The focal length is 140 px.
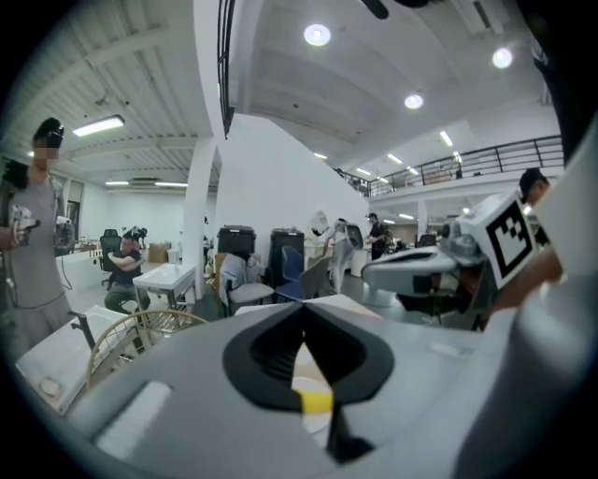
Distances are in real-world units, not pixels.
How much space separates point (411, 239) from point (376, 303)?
7.75 m

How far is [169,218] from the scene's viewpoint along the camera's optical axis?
389.7cm

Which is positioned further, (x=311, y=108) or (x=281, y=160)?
(x=311, y=108)

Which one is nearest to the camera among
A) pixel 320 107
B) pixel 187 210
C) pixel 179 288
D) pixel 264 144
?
pixel 179 288

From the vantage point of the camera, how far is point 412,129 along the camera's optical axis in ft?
12.62

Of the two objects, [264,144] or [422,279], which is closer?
[422,279]

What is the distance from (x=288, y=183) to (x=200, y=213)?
192.2 cm

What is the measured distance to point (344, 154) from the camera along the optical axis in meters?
7.25

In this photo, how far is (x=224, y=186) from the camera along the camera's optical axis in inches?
98.29

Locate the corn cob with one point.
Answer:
[317,402]

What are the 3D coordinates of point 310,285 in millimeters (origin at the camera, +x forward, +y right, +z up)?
(1223, 100, -477)

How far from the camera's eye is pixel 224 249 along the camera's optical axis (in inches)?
74.46

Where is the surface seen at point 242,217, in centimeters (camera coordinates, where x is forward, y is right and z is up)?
(262.8, -111.6, 30.5)

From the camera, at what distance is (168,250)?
12.166 ft

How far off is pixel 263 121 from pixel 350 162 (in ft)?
19.18

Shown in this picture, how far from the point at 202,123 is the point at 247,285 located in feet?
6.86

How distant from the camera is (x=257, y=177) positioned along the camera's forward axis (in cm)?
272.6

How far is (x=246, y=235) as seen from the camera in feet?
6.59
